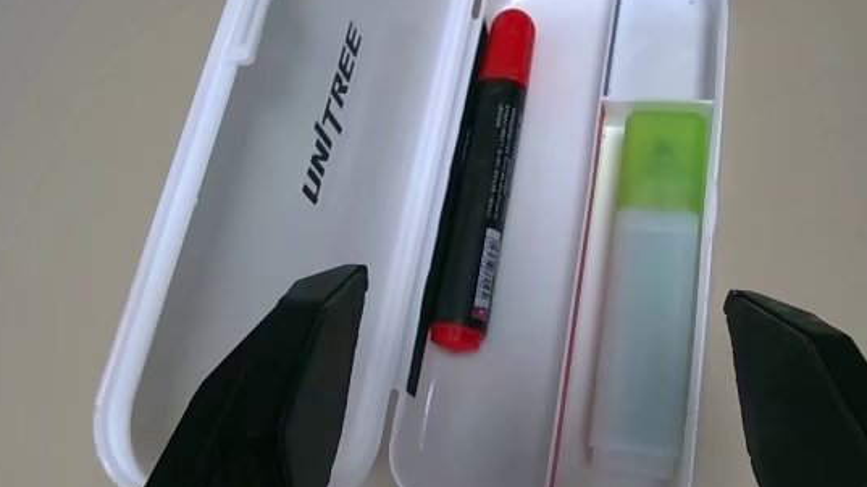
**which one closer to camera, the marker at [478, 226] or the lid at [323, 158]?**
the lid

